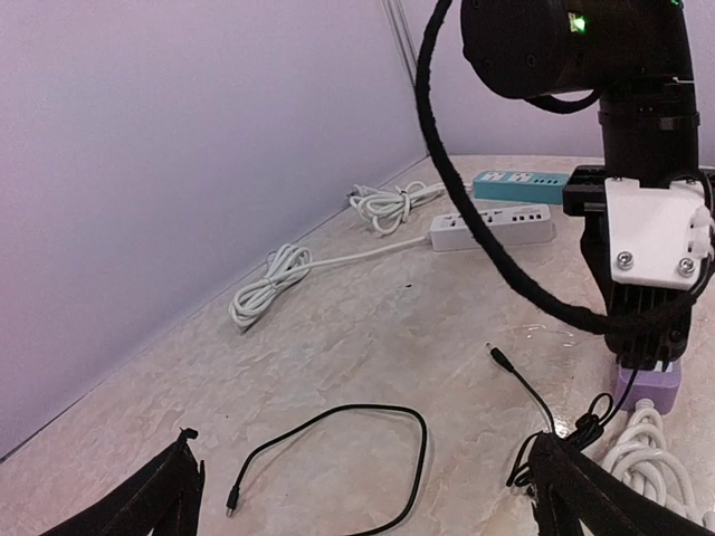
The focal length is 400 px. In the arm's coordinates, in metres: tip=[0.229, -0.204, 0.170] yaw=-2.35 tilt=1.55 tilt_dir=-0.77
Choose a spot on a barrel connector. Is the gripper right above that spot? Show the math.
Barrel connector: at (498, 361)
Going straight down, the gripper lands: below the picture
Offset right in the picture ≈ 0.078 m
Offset up in the picture ≈ 0.185 m
Picture right, in the arm's axes = (cos(yaw), sin(yaw)) = (cos(-2.35), sin(-2.35)) = (-0.703, -0.711)
Picture up, in the arm's axes = (-sin(yaw), cos(yaw)) = (0.711, -0.703)
Move = offset right × picture right + offset up × picture up = 0.078 × (-0.703, -0.711) + 0.185 × (0.711, -0.703) = (0.077, -0.186) m
New position = tip + move = (0.229, -0.204) + (0.077, -0.186) = (0.306, -0.390) m
Distance to move = √(0.077² + (-0.186)²) = 0.201 m
Lined up (within 0.02 m)? 0.201 ≥ 0.02, so no
